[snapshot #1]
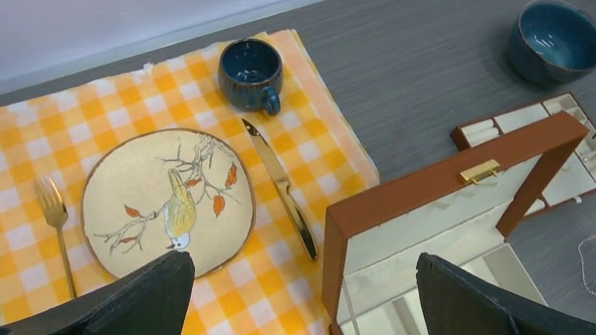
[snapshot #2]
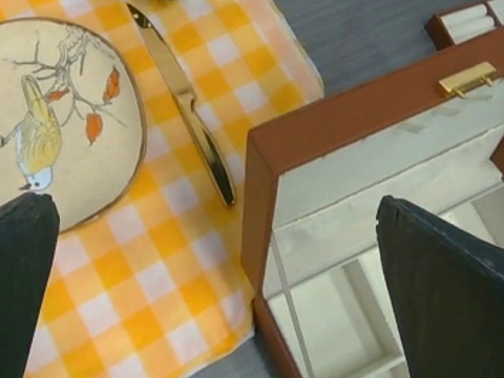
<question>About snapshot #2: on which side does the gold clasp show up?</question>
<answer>right</answer>
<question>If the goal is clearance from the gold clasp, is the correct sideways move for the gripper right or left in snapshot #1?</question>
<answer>left</answer>
